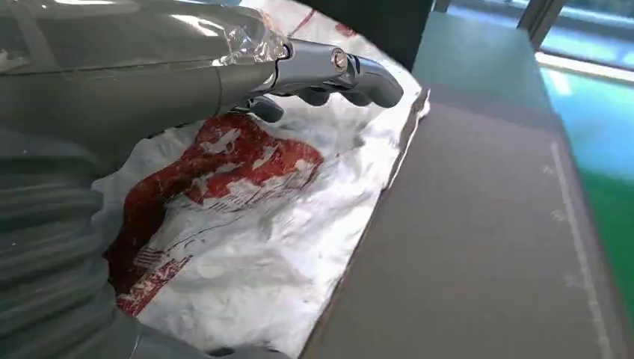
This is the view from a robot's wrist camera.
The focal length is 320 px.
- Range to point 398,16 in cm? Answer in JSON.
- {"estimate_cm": 25.2}
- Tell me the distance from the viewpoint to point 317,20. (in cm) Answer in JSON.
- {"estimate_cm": 25.5}
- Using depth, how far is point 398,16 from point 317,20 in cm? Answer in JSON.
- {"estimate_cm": 6.4}
